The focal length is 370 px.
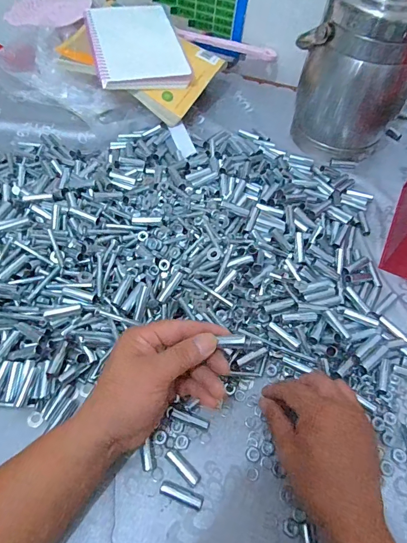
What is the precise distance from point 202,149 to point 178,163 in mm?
64

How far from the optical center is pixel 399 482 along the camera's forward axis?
0.359m

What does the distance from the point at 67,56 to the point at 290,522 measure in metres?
0.737

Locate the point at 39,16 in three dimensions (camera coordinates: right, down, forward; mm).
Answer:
(-306, -477, 674)

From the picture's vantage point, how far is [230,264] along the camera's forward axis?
0.432 meters

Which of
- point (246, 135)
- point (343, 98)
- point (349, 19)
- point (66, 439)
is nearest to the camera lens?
point (66, 439)

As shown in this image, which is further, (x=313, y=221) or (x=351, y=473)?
(x=313, y=221)

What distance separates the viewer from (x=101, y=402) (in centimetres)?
29.1

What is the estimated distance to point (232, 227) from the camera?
1.552ft

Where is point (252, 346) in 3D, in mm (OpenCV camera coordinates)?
(54, 83, 410)

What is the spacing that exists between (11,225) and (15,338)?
0.148m

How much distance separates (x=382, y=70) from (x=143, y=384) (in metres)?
0.523

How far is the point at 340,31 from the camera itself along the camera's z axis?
1.617 ft

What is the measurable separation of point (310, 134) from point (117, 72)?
0.327 meters

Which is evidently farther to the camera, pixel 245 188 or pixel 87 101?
pixel 87 101

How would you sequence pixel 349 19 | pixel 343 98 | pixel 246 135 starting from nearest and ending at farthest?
pixel 349 19 → pixel 343 98 → pixel 246 135

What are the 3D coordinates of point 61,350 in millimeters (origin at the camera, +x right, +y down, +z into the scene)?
(-150, 83, 387)

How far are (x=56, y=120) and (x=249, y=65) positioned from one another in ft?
1.317

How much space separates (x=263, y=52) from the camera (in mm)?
697

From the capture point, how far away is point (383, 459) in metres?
0.368

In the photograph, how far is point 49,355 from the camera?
39.3cm

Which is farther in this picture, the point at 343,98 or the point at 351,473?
the point at 343,98

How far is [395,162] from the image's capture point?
0.633 meters
